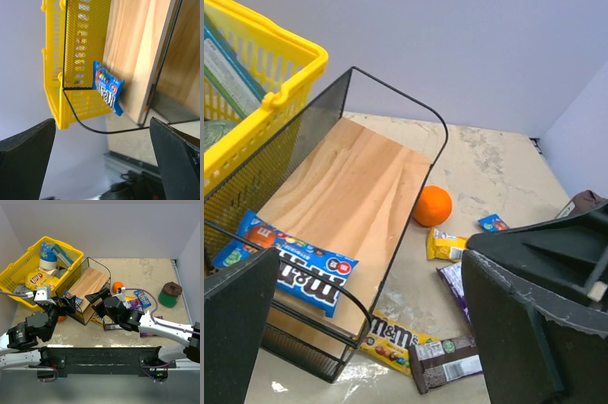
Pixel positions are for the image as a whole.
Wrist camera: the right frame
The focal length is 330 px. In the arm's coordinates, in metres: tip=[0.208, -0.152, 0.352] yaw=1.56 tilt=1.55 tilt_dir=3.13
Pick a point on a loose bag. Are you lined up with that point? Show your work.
Loose bag: at (395, 341)
Spot straight below the gripper: (300, 401)
Offset right in the picture ≈ 0.117 m
Offset up in the picture ≈ 0.075 m
Picture right, in the arm's axes = (cos(yaw), sin(yaw)) = (cos(1.56), sin(1.56)) = (0.011, 1.000)
Picture up, in the arm's axes = (-sin(yaw), cos(yaw)) = (-1.000, 0.011)
Move = offset right × picture right + offset up × picture up = 0.117 × (0.011, 1.000) + 0.075 × (-1.000, 0.011) = (-0.074, 0.118) m
Target = tip + move = (0.208, -0.152) + (-0.074, 0.118) = (0.134, -0.034) m
Length of the move = √((-0.074)² + 0.118²) = 0.139 m
Lined up (within 0.02 m)? 0.139 ≥ 0.02, so no
